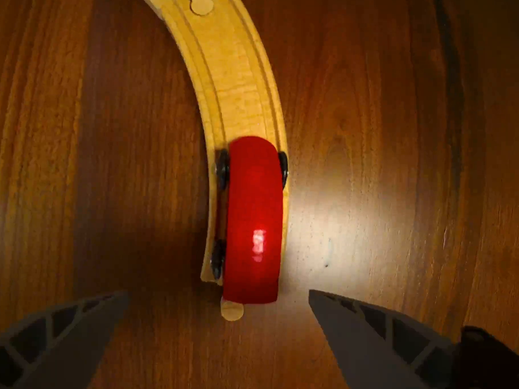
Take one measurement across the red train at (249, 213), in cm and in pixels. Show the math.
Physical size ≈ 7.5 cm
Endpoints: (244, 303), (254, 136)
Size in pixels = sqrt((254 - 244)^2 + (303 - 136)^2) = 167 px
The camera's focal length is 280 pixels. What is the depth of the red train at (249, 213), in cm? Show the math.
Distance from the camera = focal length * physical size / size in pixels = 280 * 7.5 / 167 = 12.6 cm
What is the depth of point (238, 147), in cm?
12.4
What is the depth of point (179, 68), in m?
0.143
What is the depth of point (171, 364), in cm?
15.4
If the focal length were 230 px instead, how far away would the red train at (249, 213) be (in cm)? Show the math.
Distance from the camera = focal length * physical size / size in pixels = 230 * 7.5 / 167 = 10.3 cm
